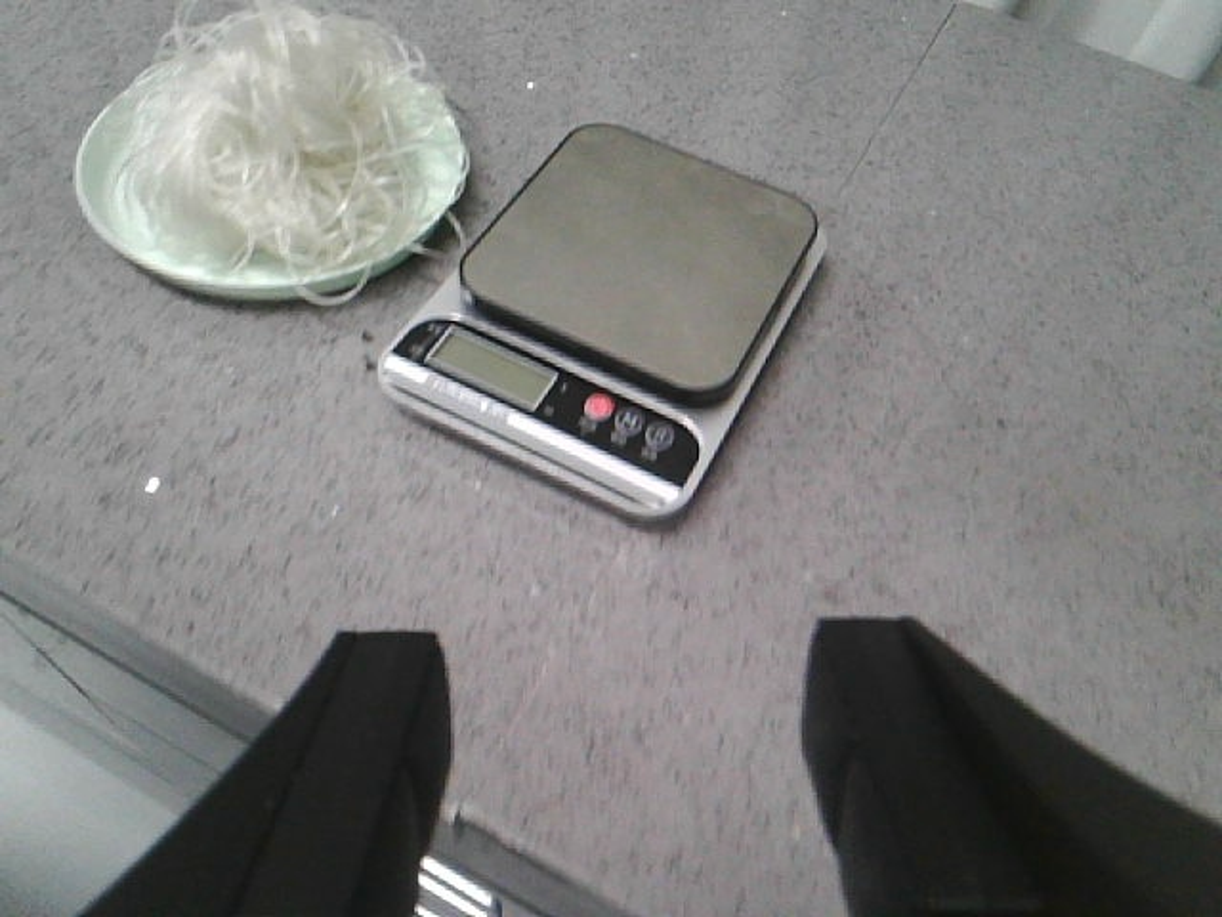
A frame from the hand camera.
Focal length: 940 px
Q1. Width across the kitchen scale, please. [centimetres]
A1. About 14.2 centimeters

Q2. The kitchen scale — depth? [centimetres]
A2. About 40.8 centimeters

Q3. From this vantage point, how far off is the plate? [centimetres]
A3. About 45.0 centimeters

